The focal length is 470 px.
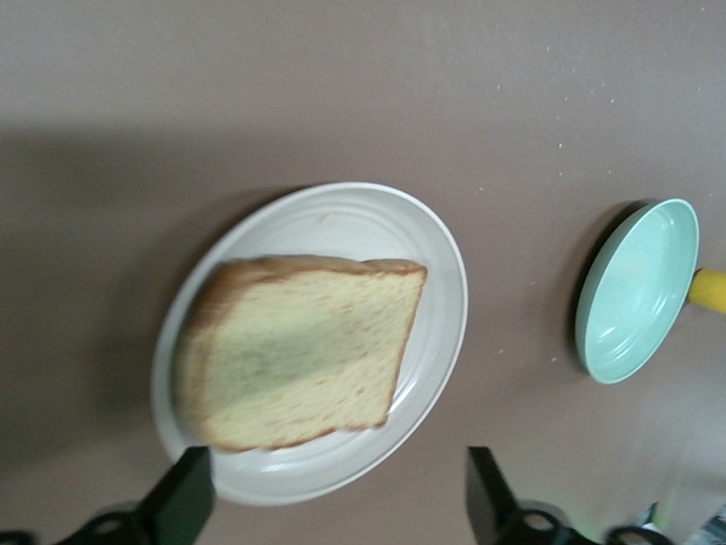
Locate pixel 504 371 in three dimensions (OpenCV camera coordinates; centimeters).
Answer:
(12.7, 8.9, 42.1)

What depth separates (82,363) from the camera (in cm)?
22.1

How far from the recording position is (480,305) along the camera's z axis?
14.68 inches

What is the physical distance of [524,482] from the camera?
1.682 feet

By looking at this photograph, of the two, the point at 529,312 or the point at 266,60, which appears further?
the point at 529,312

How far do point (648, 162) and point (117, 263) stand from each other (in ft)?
1.514

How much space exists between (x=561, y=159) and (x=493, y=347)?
0.162 meters

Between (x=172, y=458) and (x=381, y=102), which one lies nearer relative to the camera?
(x=172, y=458)

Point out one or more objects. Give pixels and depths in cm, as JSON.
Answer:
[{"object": "slice", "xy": [299, 348], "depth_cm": 26.2}, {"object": "plate", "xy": [444, 277], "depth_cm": 32.1}]

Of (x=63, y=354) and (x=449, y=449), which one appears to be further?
(x=449, y=449)

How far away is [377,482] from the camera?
1.211 ft

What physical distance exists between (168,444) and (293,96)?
18.8cm

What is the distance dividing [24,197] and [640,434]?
30.37 inches

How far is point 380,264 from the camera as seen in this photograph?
0.285 metres

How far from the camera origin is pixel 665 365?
2.118ft

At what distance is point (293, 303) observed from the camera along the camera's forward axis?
0.829 ft

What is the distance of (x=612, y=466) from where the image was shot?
2.128ft

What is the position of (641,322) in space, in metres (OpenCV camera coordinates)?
(0.316, 0.057, 0.526)
